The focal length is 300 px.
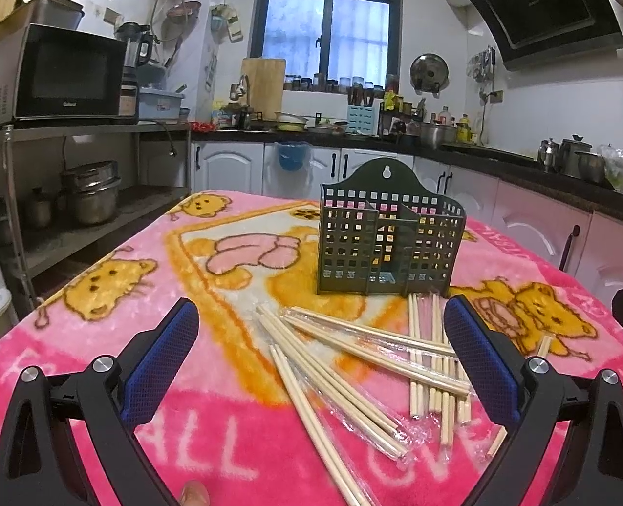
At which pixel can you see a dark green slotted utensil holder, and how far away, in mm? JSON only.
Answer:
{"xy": [388, 240], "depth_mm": 356}

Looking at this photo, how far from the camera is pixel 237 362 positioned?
0.239 metres

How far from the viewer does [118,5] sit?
2.923 ft

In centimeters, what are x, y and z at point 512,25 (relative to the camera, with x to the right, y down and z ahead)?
(101.8, -110.3, 91.9)

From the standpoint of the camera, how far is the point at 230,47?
1.757m

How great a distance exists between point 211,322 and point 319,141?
138.5cm

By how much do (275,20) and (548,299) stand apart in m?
2.455

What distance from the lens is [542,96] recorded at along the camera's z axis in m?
1.011

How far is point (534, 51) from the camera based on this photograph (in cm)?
89.3

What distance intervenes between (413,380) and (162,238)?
1.453ft

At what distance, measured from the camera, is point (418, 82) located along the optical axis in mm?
1812

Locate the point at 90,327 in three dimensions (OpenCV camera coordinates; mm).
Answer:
(-223, 83, 238)

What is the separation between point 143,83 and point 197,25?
2.413 ft

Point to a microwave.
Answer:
(68,75)

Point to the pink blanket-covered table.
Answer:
(56,346)

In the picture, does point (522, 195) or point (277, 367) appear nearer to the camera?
point (277, 367)

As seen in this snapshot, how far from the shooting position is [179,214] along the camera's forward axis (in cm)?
61.2

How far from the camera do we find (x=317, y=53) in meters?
1.890

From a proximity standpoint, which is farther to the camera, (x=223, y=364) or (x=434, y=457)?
(x=223, y=364)

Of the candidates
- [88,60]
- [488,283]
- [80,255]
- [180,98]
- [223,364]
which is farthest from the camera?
[180,98]
